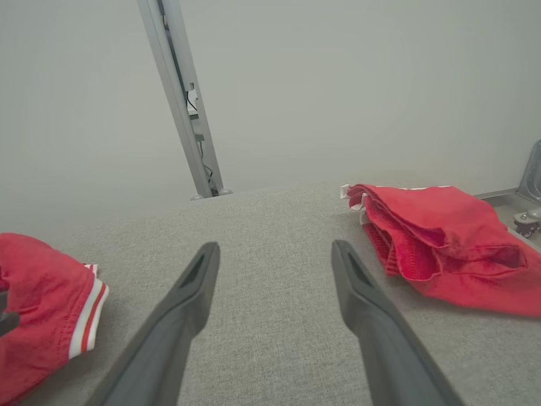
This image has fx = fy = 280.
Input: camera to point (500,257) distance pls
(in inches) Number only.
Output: 8.1
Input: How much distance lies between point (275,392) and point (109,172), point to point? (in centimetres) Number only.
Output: 68.2
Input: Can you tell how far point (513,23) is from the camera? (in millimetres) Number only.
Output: 655
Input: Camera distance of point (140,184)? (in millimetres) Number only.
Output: 712
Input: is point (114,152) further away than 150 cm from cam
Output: no
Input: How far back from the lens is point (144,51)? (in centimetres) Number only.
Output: 59.2
